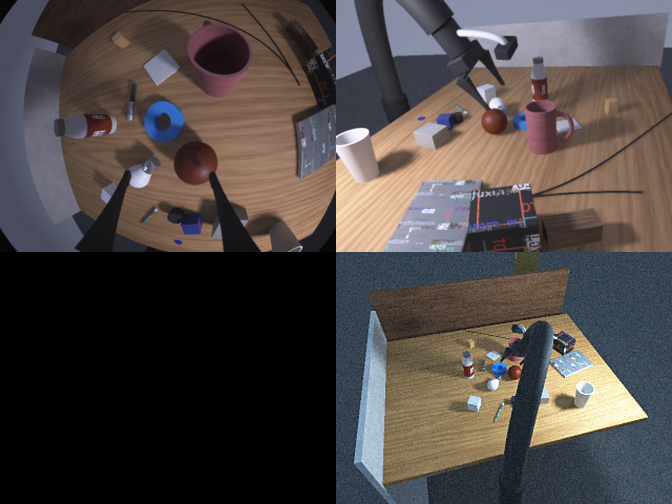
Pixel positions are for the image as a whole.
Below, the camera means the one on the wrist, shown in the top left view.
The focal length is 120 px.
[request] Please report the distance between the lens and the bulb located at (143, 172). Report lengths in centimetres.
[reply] ~20.3 cm
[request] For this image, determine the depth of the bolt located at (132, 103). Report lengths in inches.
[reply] ~9.1 in
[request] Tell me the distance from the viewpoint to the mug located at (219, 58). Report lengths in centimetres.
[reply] ~16.1 cm
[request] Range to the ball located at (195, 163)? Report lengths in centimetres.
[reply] ~14.4 cm
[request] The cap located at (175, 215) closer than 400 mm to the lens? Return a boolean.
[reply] true
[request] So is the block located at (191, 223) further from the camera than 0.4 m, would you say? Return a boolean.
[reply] false
